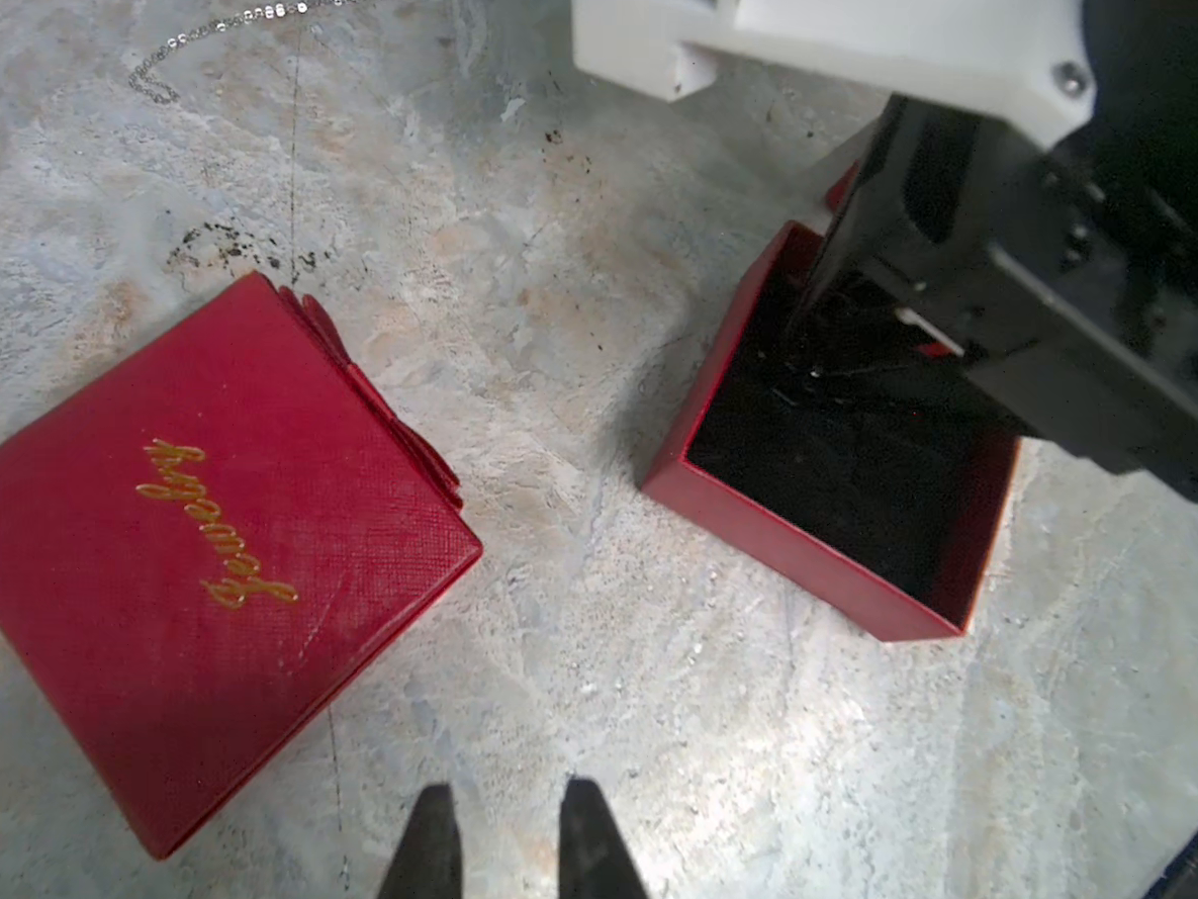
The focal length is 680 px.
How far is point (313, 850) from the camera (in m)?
0.164
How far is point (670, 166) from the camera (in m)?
0.234
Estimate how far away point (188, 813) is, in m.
0.134
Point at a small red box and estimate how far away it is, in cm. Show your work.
Pixel: (199, 542)
Edge pixels: (102, 376), (327, 701)
Apparent span = √((327 - 102)² + (701 - 376)²) = 395 px
Real span ≈ 8.3 cm
Depth = focal length · real span / apparent span = 680 · 8.3 / 395 = 14.3 cm
